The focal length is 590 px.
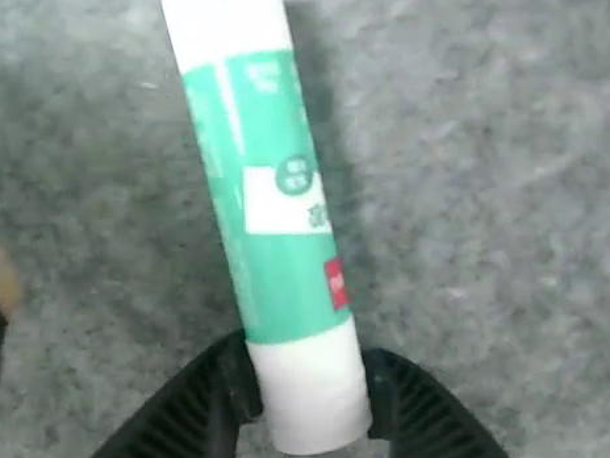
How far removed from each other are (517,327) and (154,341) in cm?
7.4

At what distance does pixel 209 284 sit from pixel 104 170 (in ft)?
0.10

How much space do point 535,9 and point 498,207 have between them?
0.121ft

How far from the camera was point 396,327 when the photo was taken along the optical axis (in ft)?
0.39

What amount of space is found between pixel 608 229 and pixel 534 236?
0.56 inches

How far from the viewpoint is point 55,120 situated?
119mm

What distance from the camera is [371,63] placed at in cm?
11.3

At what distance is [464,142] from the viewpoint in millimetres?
113

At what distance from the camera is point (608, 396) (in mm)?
116

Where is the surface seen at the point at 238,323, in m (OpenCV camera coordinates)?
(-0.014, 0.019, 0.121)

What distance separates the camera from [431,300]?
11.7cm

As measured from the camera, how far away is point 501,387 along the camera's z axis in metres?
0.12

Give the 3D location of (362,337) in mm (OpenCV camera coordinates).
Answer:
(12, 22, 119)

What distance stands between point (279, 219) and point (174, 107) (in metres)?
0.04

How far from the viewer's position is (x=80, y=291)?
0.12 meters

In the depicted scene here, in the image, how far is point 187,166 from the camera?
0.389ft

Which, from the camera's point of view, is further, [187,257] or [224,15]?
[187,257]

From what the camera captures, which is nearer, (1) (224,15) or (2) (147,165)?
(1) (224,15)

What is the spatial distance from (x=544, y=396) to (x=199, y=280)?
74 mm

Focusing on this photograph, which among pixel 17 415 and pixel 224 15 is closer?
pixel 224 15

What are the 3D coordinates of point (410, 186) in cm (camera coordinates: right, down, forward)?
(2.1, -0.8, 11.5)
